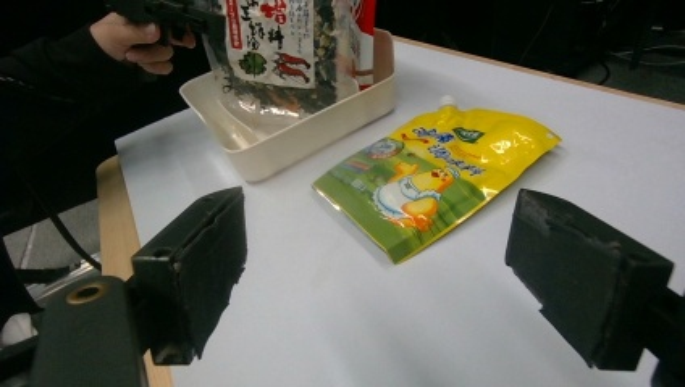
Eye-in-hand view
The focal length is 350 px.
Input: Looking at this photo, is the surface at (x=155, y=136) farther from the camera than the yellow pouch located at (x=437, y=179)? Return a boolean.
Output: True
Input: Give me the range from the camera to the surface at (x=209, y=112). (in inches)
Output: Maybe 17.5 inches.
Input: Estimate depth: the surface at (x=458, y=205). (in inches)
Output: About 11.2 inches from the camera.
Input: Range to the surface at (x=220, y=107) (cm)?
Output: Approximately 44.7 centimetres.
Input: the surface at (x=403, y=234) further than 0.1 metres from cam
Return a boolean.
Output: True
